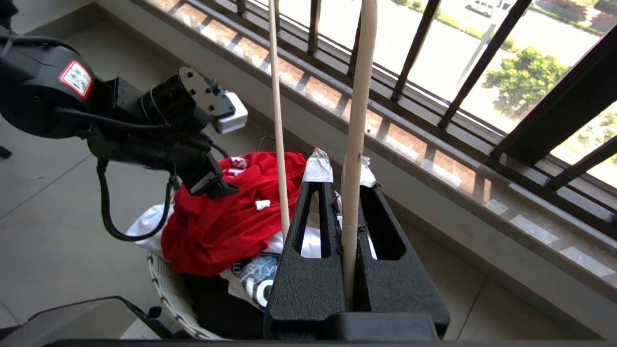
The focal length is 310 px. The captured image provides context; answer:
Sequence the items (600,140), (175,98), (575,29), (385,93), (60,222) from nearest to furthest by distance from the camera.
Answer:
(175,98) → (575,29) → (600,140) → (385,93) → (60,222)

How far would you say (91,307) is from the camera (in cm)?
56.3

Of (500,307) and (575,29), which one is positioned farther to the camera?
(500,307)

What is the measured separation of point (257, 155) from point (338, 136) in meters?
0.324

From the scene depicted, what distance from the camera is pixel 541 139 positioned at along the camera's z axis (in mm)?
612

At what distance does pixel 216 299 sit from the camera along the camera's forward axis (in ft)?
1.699

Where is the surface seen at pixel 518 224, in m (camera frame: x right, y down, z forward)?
(0.428, 0.107, 0.650)

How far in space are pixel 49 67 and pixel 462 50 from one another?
63.9 centimetres

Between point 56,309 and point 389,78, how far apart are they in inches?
32.71

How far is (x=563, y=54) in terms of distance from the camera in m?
0.522

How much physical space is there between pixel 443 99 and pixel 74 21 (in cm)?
144.4

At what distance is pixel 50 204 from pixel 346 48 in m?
0.954

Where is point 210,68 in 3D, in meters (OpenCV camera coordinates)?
(-0.330, -0.340, 1.023)

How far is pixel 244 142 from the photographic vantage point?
3.448 feet

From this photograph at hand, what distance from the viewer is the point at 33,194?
929 mm

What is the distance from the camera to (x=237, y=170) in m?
0.527

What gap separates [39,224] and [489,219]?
117.4 cm

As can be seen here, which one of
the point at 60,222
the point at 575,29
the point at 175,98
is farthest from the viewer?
the point at 60,222

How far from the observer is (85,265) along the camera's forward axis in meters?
0.831

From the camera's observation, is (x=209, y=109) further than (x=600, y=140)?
No

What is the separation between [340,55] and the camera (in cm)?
79.8

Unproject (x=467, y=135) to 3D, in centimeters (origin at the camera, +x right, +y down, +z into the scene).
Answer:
(34.2, -8.2, 69.5)

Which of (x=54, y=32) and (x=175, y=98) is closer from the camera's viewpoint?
(x=175, y=98)
